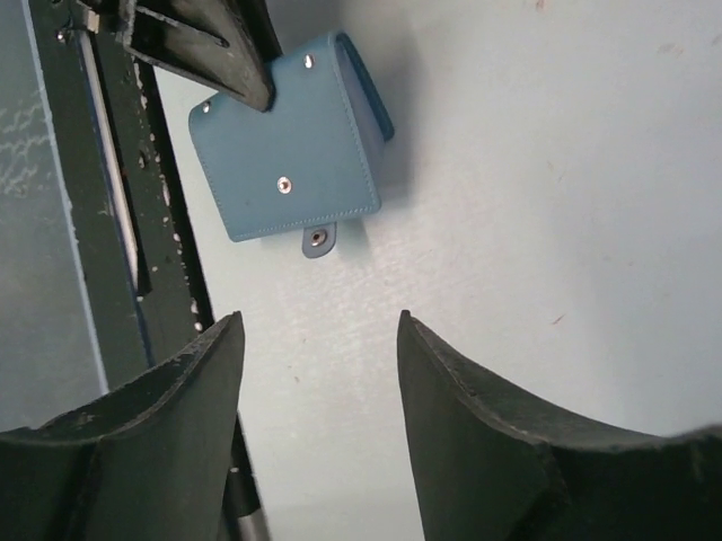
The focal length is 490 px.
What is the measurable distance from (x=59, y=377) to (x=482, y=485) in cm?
45.4

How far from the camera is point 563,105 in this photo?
0.223 m

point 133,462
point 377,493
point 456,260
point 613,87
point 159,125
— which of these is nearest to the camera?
point 133,462

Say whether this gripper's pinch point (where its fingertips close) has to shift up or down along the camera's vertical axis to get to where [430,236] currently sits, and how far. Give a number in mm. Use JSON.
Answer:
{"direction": "up", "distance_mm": 35}

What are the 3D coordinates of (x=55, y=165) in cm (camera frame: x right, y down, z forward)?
(-27.2, -9.4, 41.1)

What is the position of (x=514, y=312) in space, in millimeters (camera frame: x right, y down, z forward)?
(72, 20, 236)

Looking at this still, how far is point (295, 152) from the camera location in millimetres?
254

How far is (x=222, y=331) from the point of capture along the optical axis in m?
0.121

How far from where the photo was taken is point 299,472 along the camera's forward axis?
0.978 ft

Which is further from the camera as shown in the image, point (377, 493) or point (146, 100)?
point (146, 100)

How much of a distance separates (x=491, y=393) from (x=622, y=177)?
16.4 cm

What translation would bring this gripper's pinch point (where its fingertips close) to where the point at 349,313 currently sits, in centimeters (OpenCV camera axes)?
(0.6, 0.8, 12.9)

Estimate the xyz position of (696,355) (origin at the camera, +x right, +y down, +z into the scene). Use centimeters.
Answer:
(13.3, 3.4, 20.3)

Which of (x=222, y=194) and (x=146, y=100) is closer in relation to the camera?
(x=222, y=194)

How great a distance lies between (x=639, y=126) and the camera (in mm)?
210

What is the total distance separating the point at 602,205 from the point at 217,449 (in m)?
0.186

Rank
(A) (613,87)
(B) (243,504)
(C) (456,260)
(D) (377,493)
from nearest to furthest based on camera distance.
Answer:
1. (A) (613,87)
2. (C) (456,260)
3. (D) (377,493)
4. (B) (243,504)

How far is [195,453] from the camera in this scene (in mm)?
93

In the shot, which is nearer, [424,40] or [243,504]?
[424,40]

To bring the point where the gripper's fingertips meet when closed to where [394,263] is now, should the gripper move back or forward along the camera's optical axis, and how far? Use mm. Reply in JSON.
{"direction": "forward", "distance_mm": 116}

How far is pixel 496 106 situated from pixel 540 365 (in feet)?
0.406

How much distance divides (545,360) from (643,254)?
61mm

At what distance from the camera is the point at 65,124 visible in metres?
0.402

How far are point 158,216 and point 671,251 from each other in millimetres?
315

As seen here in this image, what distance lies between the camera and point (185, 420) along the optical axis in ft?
0.282

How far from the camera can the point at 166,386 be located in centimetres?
8.8

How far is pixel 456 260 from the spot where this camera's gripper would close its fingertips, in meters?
0.118
